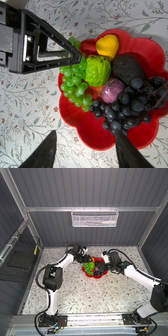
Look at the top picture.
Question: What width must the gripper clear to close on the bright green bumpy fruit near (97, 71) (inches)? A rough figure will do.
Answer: 2 in

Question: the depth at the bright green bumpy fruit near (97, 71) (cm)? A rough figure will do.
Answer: 20 cm

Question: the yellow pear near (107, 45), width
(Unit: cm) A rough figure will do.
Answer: 5 cm

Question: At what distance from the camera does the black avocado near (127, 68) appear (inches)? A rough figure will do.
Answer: 8 in

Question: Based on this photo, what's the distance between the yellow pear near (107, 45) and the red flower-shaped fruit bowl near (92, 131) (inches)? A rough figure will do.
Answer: 7 in

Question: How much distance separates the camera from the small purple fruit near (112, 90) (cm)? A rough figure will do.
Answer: 20 cm

